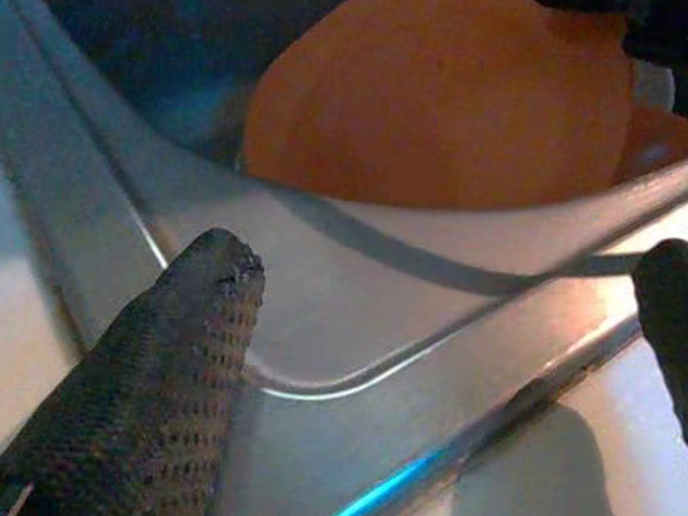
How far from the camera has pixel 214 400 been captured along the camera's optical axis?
0.263 ft

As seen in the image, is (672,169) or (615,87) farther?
(615,87)

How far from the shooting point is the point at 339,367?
4.40 inches

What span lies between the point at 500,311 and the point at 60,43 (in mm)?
169

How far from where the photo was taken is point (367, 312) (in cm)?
12.1

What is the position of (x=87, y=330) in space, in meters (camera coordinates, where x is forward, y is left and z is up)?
(0.121, 0.050, -0.014)

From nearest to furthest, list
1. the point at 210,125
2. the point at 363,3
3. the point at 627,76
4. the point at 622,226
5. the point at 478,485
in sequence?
the point at 478,485 < the point at 622,226 < the point at 627,76 < the point at 363,3 < the point at 210,125

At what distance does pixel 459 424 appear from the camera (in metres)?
0.106

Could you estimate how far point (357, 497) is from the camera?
96 millimetres

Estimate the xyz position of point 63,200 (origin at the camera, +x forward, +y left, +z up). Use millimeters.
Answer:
(145, 65, 14)

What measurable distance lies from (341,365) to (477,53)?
0.206 metres

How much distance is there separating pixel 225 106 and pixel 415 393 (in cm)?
37.6

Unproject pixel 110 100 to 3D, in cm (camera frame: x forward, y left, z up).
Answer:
(17.6, 6.7, 4.6)

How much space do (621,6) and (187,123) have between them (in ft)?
0.979

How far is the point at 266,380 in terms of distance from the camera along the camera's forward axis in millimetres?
109

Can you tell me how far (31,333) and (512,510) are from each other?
97 mm

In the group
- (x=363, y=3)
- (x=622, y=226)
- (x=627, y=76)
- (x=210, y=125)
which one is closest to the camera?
(x=622, y=226)

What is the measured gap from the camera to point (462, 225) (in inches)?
5.59

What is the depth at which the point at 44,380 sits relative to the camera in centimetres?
11.6

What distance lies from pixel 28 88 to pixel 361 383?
13.7cm

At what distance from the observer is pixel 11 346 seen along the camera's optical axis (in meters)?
0.122

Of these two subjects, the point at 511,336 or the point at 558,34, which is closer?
the point at 511,336

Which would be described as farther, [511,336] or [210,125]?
[210,125]
